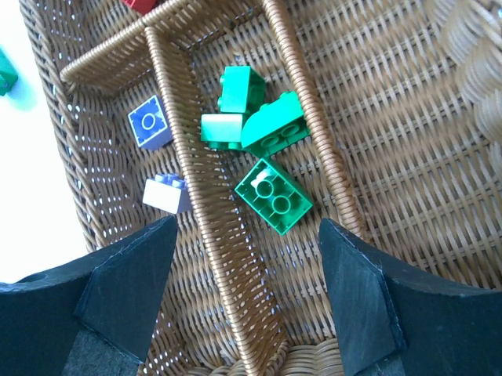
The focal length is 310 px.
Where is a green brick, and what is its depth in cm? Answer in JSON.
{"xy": [267, 189], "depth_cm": 21.9}
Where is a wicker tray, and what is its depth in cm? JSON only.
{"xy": [394, 80], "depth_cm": 20.7}
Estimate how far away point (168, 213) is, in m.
0.268
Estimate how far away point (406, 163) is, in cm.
20.4
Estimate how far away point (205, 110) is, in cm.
24.8
